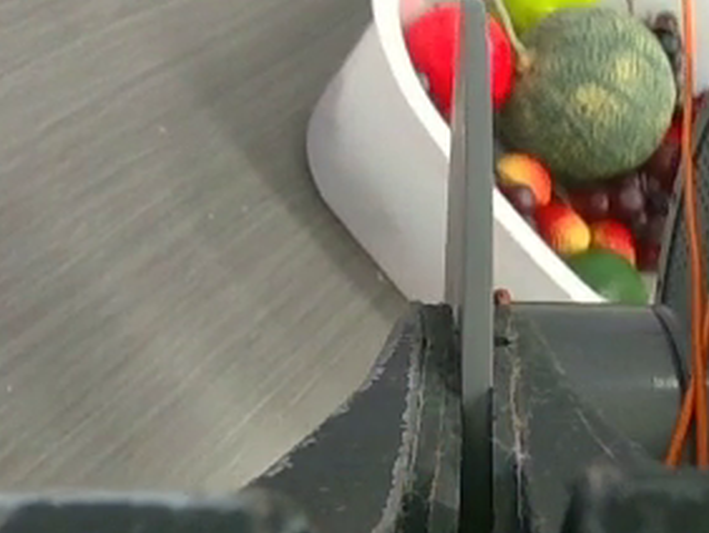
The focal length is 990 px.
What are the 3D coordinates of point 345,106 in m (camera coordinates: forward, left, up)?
(0.550, 0.004, 0.089)

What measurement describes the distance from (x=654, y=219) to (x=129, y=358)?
0.333 m

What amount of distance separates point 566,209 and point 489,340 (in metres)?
0.508

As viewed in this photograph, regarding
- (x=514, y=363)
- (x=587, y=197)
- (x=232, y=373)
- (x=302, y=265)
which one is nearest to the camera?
(x=514, y=363)

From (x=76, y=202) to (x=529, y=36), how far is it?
31.1 centimetres

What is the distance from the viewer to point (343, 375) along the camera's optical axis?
0.567 meters

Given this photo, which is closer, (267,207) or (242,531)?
(242,531)

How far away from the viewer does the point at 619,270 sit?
1.877 feet

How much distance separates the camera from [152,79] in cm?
58.5

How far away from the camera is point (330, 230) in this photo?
0.603 m

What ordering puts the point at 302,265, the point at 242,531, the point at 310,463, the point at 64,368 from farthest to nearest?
1. the point at 302,265
2. the point at 64,368
3. the point at 310,463
4. the point at 242,531

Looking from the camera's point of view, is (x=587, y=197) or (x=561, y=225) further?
(x=587, y=197)

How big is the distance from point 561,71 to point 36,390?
35.6cm

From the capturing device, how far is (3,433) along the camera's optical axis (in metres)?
0.473

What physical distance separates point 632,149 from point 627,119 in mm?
23

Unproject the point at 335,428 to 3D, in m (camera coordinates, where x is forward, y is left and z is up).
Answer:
(0.097, 0.002, -0.015)

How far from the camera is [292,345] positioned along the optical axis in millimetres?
560

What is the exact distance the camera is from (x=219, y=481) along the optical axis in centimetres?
51.1

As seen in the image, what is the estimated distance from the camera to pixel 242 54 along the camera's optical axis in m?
0.624

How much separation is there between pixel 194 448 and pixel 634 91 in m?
0.341

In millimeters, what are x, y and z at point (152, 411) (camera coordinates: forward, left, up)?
(509, 97, -70)

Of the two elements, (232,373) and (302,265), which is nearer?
(232,373)

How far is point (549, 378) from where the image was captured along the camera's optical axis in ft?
0.354
